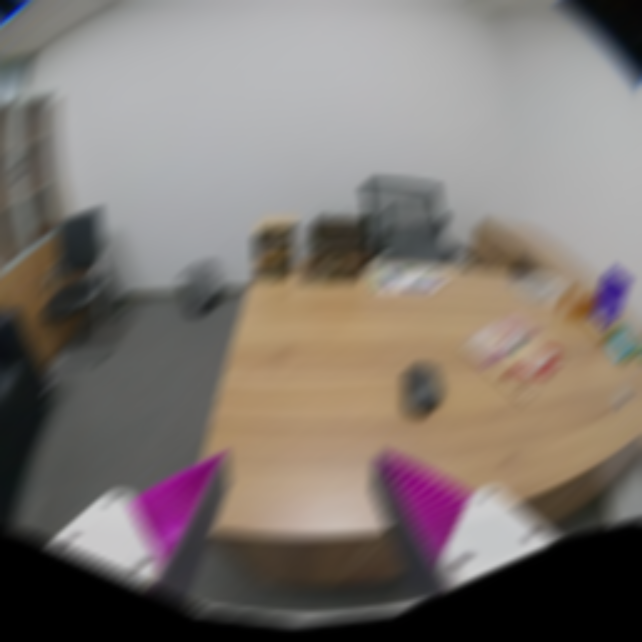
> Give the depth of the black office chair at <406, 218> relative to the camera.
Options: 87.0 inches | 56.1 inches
56.1 inches
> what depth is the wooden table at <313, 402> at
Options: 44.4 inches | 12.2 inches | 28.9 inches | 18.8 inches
18.8 inches
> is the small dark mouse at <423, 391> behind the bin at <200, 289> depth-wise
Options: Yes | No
No
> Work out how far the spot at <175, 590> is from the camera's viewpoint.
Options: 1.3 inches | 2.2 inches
2.2 inches
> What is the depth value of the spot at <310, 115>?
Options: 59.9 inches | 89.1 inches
59.9 inches
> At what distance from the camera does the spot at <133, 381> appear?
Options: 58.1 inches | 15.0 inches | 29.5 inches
58.1 inches
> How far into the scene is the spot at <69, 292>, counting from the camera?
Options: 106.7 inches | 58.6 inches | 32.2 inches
58.6 inches
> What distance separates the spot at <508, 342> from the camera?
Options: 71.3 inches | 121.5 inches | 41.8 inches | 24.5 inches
24.5 inches
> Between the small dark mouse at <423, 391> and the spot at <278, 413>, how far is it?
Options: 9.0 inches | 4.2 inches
9.0 inches
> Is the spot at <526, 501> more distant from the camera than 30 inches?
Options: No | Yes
No
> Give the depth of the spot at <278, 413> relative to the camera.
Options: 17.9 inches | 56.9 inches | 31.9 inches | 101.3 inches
17.9 inches
